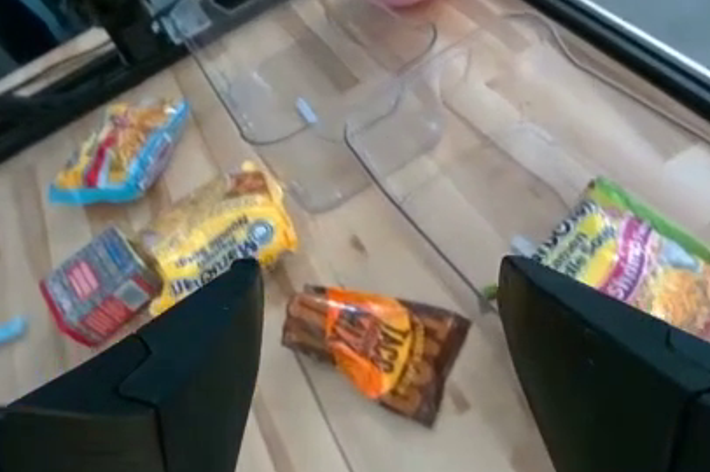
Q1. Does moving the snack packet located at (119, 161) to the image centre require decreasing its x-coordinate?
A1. no

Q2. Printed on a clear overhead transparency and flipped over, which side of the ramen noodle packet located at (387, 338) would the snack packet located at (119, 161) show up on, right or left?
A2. right

